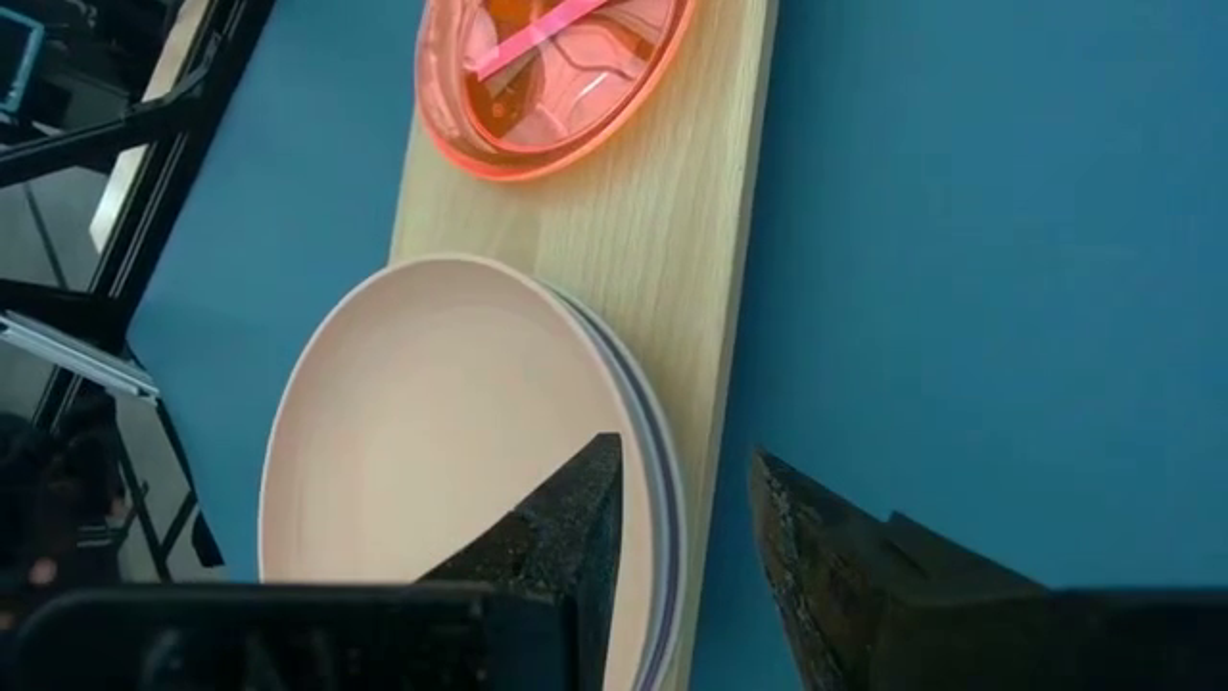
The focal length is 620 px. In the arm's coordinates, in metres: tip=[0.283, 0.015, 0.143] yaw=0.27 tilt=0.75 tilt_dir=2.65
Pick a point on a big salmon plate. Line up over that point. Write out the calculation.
Big salmon plate: at (451, 432)
Where the gripper would land: (866, 444)
Offset right in the image ≈ -0.144 m
Offset up in the image ≈ 0.004 m
Image right, in the arm's axes = (cos(yaw), sin(yaw)) = (cos(0.27), sin(0.27)) = (0.964, 0.267)
Image up, in the arm's axes = (-sin(yaw), cos(yaw)) = (-0.267, 0.964)
Move = offset right × image right + offset up × image up = -0.144 × (0.964, 0.267) + 0.004 × (-0.267, 0.964) = (-0.140, -0.035) m
Target = tip + move = (0.283, 0.015) + (-0.140, -0.035) = (0.143, -0.020) m
Distance to move = √((-0.140)² + (-0.035)²) = 0.144 m
Lined up already (within 0.02 m)? 0.144 ≥ 0.02, so no
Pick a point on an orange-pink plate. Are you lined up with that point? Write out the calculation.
Orange-pink plate: at (557, 77)
Where the gripper would land: (866, 444)
Offset right in the image ≈ -0.111 m
Offset up in the image ≈ 0.158 m
Image right, in the arm's axes = (cos(yaw), sin(yaw)) = (cos(0.27), sin(0.27)) = (0.964, 0.267)
Image up, in the arm's axes = (-sin(yaw), cos(yaw)) = (-0.267, 0.964)
Move = offset right × image right + offset up × image up = -0.111 × (0.964, 0.267) + 0.158 × (-0.267, 0.964) = (-0.149, 0.123) m
Target = tip + move = (0.283, 0.015) + (-0.149, 0.123) = (0.134, 0.138) m
Distance to move = √((-0.149)² + 0.123²) = 0.193 m
Lined up (within 0.02 m)? 0.193 ≥ 0.02, so no
